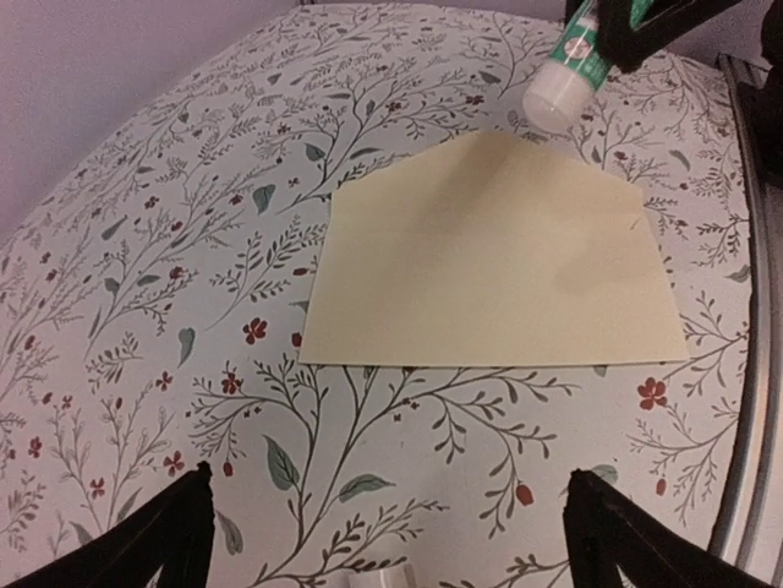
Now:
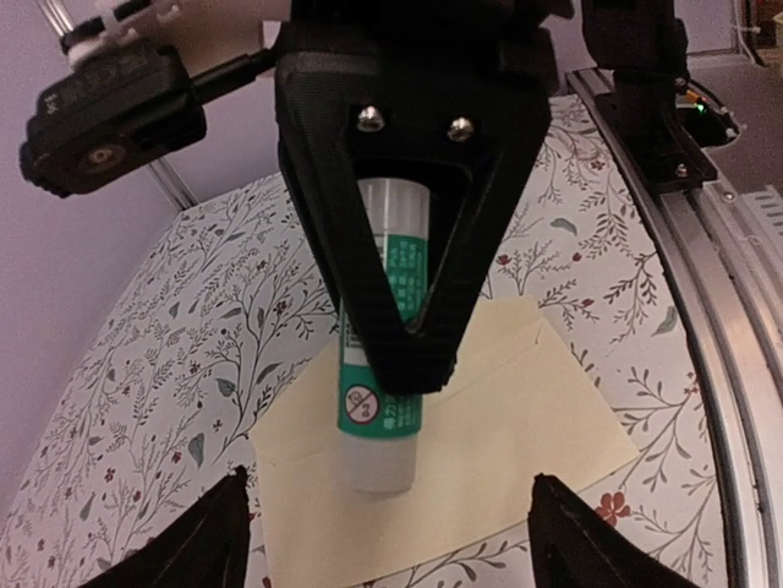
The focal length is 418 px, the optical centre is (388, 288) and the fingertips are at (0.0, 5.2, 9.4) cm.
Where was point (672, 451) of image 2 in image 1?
[713, 373]
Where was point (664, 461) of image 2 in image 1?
[705, 378]
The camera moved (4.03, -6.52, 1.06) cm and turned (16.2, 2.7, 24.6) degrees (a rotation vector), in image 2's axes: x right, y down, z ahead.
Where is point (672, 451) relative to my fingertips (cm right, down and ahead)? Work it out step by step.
Same point in image 1: (713, 373)
Lens distortion: too large to triangulate
Estimated depth ≈ 17.0 cm
Right of the camera ≈ 14.7 cm
Down from the camera ≈ 8.4 cm
Offset = (right, down, depth) - fingertips = (14.7, 8.4, 17.0) - (0.0, 5.2, 9.4) = (14.7, 3.2, 7.6) cm
Between the fingers? no
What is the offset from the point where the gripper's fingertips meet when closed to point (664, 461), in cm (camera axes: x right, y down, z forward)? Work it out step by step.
Same point in image 1: (705, 378)
Lens distortion: too large to triangulate
Estimated depth ≈ 16.8 cm
Right of the camera ≈ 14.1 cm
Down from the camera ≈ 8.8 cm
Offset = (right, down, depth) - fingertips = (14.1, 8.8, 16.8) - (0.0, 5.2, 9.4) = (14.1, 3.6, 7.4) cm
Between the fingers? no
